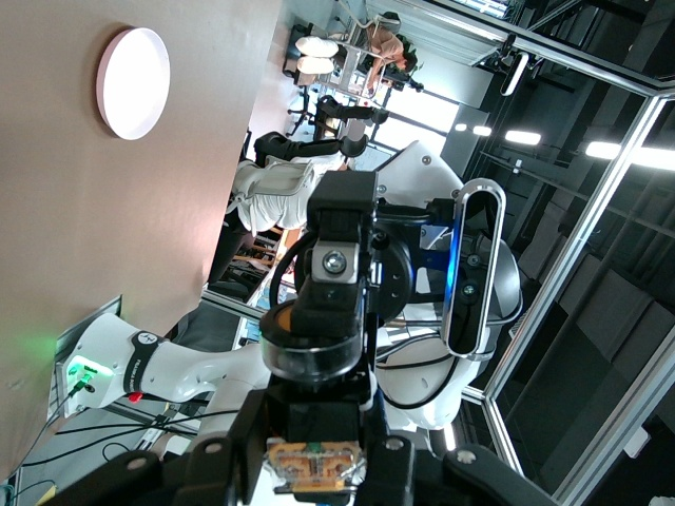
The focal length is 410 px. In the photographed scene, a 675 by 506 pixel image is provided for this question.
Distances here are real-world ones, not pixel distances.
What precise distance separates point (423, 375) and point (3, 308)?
0.615 m

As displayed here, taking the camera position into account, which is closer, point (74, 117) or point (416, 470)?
point (416, 470)

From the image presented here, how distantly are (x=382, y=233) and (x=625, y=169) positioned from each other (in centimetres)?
132.6

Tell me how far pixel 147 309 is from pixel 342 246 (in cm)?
109.4

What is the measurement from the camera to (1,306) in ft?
1.935

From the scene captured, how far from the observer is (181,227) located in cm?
114.2

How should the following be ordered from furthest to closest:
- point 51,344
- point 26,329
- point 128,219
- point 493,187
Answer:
point 128,219 > point 51,344 > point 26,329 > point 493,187

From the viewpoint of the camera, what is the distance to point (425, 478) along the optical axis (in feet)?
0.355

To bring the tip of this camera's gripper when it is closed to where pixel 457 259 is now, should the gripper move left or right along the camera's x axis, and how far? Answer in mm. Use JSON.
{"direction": "right", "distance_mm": 76}

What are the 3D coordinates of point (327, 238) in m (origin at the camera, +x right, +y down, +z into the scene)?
(-0.005, -0.007, 0.154)

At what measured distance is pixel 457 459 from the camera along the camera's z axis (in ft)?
0.351

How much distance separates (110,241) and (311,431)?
0.804 meters

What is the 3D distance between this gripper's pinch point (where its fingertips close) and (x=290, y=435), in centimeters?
1.9

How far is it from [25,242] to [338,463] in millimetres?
646

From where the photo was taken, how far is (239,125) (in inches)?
51.37

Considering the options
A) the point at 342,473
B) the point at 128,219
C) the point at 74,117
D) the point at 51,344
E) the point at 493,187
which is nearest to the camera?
the point at 342,473

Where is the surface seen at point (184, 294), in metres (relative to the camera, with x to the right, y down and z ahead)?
(-0.520, 0.123, 1.353)

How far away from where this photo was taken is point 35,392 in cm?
74.1

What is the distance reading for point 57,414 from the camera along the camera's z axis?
2.665 ft

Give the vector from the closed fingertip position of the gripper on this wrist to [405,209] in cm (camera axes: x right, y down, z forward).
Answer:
(4.7, -9.0, 6.9)

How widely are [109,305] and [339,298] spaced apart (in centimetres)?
90.4

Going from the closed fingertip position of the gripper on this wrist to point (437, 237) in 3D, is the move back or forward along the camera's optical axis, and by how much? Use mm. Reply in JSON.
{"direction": "forward", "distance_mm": 81}

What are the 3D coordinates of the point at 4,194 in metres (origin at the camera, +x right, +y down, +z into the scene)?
(-0.438, -0.082, 0.528)

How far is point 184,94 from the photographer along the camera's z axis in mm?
885

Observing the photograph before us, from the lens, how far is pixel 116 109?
66.1 cm

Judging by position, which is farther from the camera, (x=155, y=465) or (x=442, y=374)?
(x=442, y=374)

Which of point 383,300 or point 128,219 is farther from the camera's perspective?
point 128,219
